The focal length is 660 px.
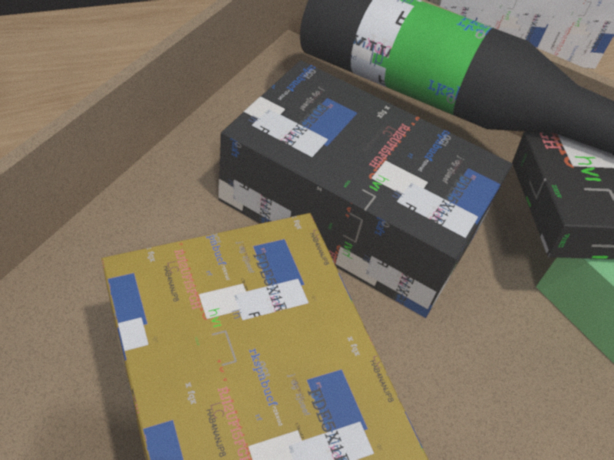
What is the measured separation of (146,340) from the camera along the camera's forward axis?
29.7 centimetres

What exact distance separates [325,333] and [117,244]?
16.8 cm

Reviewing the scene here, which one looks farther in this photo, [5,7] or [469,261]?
[5,7]

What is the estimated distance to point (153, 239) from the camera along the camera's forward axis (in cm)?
41.9

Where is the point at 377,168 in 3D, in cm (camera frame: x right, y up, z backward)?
(4.2, 3.7, -39.3)

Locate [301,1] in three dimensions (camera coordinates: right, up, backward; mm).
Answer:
(-5, 191, -550)

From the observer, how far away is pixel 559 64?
47.0 cm

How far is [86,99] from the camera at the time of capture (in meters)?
0.39

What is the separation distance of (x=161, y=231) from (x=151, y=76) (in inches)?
3.94

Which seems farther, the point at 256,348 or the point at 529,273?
the point at 529,273

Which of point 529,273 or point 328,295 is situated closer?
point 328,295

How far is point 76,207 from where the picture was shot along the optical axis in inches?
16.54

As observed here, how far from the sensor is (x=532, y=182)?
40.8 cm

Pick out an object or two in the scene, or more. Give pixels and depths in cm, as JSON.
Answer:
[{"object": "box", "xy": [361, 181], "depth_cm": 38.5}]

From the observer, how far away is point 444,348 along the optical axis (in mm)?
396

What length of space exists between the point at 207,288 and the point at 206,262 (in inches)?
0.61

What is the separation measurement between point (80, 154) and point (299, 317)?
0.18 metres

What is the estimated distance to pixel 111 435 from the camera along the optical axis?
33.9cm
